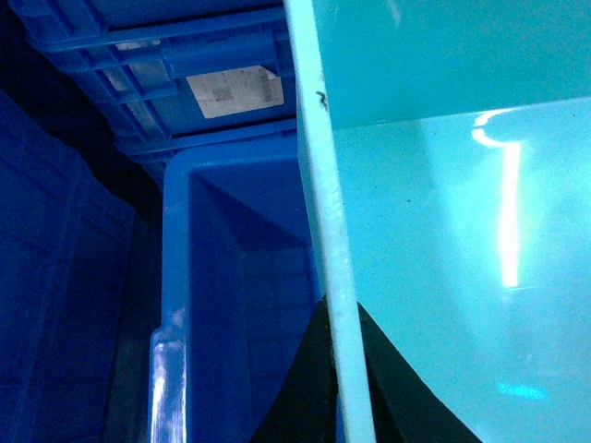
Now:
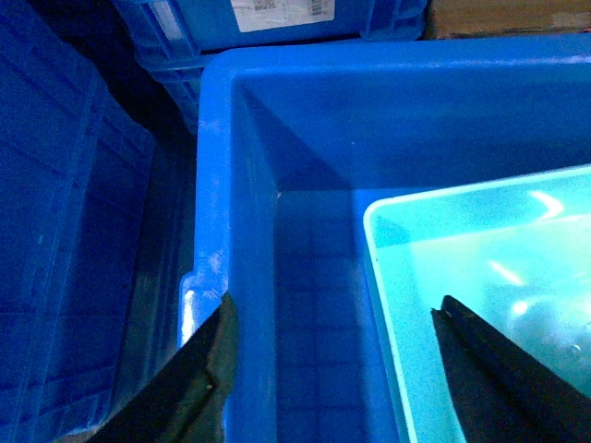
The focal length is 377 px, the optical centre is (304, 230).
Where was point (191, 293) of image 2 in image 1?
[160, 345]
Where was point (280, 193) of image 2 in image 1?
[245, 253]
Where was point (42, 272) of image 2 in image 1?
[28, 344]
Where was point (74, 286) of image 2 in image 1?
[58, 355]
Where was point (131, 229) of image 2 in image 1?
[114, 296]
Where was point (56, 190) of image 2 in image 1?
[43, 266]
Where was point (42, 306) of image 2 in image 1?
[28, 377]
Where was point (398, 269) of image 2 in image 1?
hidden
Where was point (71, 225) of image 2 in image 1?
[56, 297]
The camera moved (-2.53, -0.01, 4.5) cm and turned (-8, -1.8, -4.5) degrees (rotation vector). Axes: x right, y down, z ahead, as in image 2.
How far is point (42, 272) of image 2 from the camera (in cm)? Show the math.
Same point in image 1: (28, 344)
Lens distortion: small
Corrected for the turn = (28, 344) rotated by (8, 1.8, 4.5) degrees = (47, 267)
Disparity in x = 47 - 42 = 5 px, too small to triangulate
Estimated depth ≈ 33.9 cm
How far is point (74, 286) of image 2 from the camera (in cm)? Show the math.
Same point in image 1: (58, 355)
Lens distortion: small
Corrected for the turn = (58, 355) rotated by (8, 1.8, 4.5) degrees = (75, 279)
Disparity in y = 279 - 286 = -7 px, too small to triangulate
Estimated depth ≈ 38.0 cm
